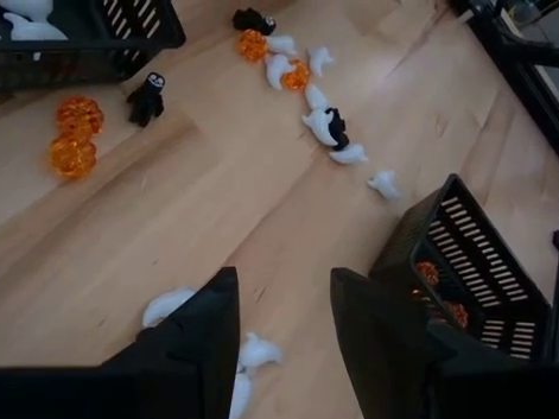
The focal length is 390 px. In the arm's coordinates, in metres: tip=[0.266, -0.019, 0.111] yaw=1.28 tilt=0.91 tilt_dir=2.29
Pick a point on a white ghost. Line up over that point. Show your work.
White ghost: pixel (165, 300)
Where the gripper would land: (149, 324)
Offset right in the picture: about 0.005 m
Offset up in the picture: about 0.012 m
Picture right, in the arm's axes = (cos(yaw), sin(yaw)) = (cos(1.28), sin(1.28)) = (0.287, 0.958)
Picture up, in the arm's axes = (-sin(yaw), cos(yaw)) = (-0.958, 0.287)
Move = offset right * picture right + offset up * picture up = 0.005 * (0.287, 0.958) + 0.012 * (-0.958, 0.287) = (-0.010, 0.008) m
Target = tip + move = (0.266, -0.019) + (-0.010, 0.008) = (0.256, -0.011) m
Distance to move = sqrt((-0.010)^2 + 0.008^2) = 0.013 m
Already lined up (within 0.02 m)? 0.013 < 0.02, so yes
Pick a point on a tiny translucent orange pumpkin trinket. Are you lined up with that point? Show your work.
Tiny translucent orange pumpkin trinket: pixel (252, 43)
Where the gripper would land: (149, 324)
Offset right in the picture: about 0.052 m
Offset up in the picture: about 0.213 m
Picture right, in the arm's axes = (cos(yaw), sin(yaw)) = (cos(1.28), sin(1.28)) = (0.287, 0.958)
Picture up, in the arm's axes = (-sin(yaw), cos(yaw)) = (-0.958, 0.287)
Move = offset right * picture right + offset up * picture up = 0.052 * (0.287, 0.958) + 0.213 * (-0.958, 0.287) = (-0.189, 0.111) m
Target = tip + move = (0.266, -0.019) + (-0.189, 0.111) = (0.077, 0.092) m
Distance to move = sqrt((-0.189)^2 + 0.111^2) = 0.219 m
Lined up (within 0.02 m)? 0.219 >= 0.02, so no
